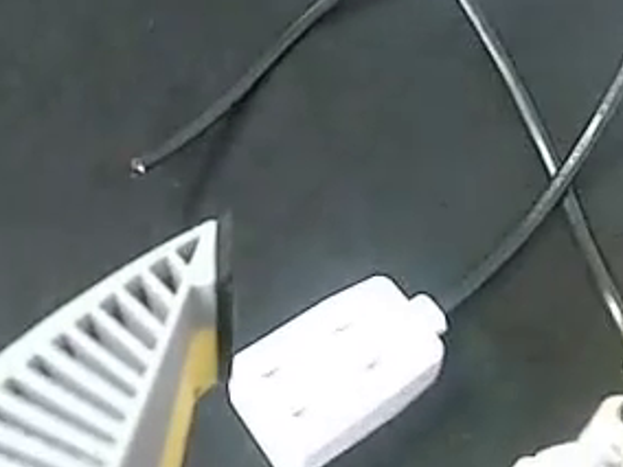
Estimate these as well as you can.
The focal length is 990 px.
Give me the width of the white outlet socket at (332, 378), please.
Around 0.032 m, I'd say.
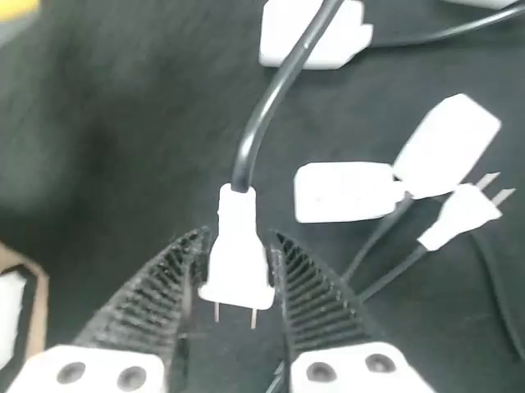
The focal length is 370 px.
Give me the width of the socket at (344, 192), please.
Around 0.031 m, I'd say.
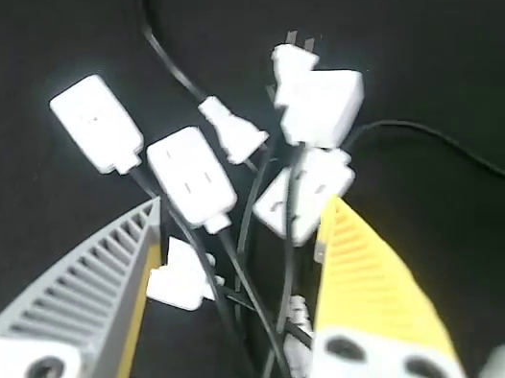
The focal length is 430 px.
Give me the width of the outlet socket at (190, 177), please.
Around 0.032 m, I'd say.
